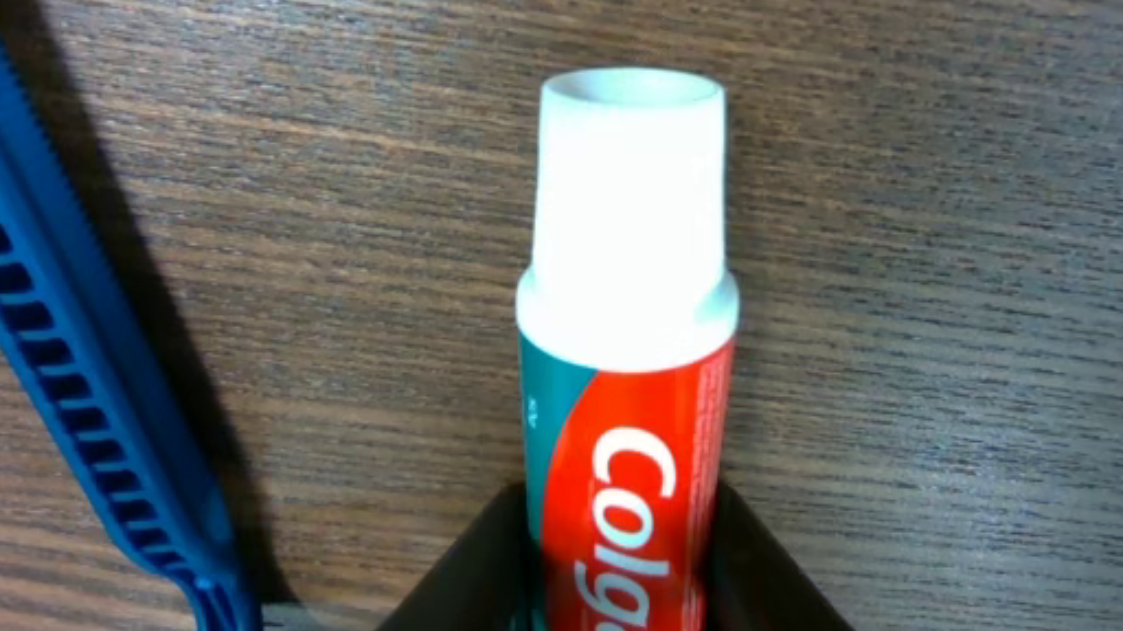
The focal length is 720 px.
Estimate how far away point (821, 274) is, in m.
0.083
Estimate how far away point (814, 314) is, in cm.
8.5
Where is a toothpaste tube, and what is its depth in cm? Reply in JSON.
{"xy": [626, 296], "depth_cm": 6.3}
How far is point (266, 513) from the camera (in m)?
0.096
